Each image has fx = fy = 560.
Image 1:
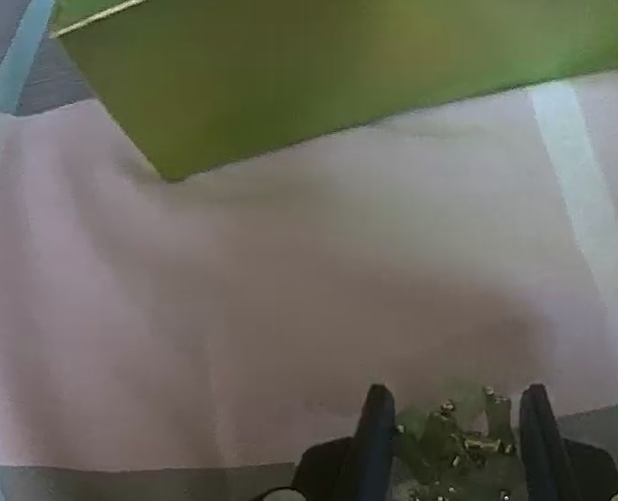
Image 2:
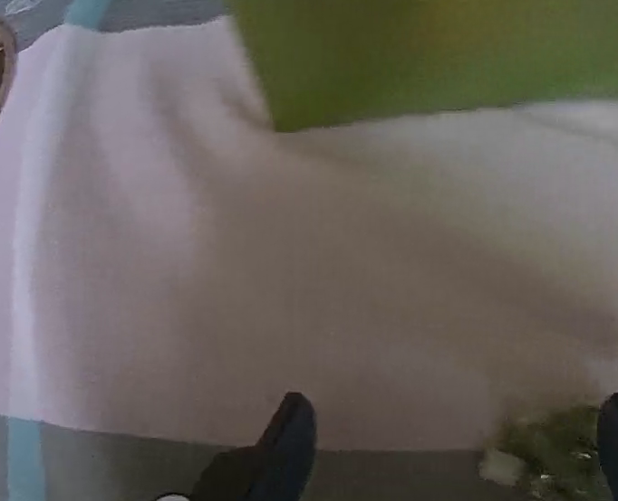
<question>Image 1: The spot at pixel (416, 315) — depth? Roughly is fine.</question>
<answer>145 millimeters.</answer>
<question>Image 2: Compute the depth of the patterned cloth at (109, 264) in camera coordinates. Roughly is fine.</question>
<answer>156 millimeters.</answer>
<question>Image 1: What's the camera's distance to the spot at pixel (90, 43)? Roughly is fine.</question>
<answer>116 millimeters.</answer>
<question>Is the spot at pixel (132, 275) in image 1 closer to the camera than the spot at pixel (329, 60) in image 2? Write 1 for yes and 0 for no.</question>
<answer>0</answer>
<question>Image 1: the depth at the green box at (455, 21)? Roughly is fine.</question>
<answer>132 millimeters.</answer>
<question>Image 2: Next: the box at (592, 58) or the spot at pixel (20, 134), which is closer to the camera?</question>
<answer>The box at (592, 58).</answer>
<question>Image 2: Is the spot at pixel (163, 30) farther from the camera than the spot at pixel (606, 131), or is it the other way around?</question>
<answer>The spot at pixel (163, 30).</answer>
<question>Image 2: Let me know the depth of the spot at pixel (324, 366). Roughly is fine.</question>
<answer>137 millimeters.</answer>
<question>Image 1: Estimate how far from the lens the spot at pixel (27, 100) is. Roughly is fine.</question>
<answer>208 millimeters.</answer>
